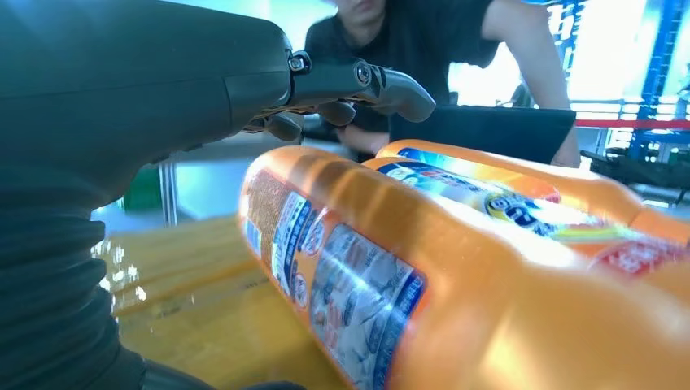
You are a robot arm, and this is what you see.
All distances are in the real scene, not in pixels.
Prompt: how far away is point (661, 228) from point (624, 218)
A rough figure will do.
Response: 2 cm

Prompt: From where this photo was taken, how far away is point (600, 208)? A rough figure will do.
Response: 23 cm

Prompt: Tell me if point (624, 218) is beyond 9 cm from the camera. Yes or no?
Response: yes

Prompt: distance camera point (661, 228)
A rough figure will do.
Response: 21 cm

